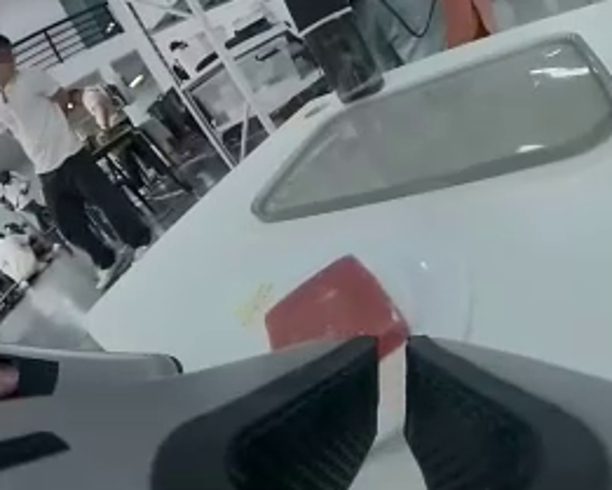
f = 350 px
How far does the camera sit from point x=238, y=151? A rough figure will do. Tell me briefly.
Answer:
Maybe 2451 millimeters.
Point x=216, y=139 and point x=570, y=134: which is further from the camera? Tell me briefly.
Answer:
Point x=216, y=139.
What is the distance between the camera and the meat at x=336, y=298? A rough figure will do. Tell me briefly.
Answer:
Approximately 184 millimeters.
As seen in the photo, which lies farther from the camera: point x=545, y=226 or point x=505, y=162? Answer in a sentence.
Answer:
Point x=505, y=162 sits farther back.
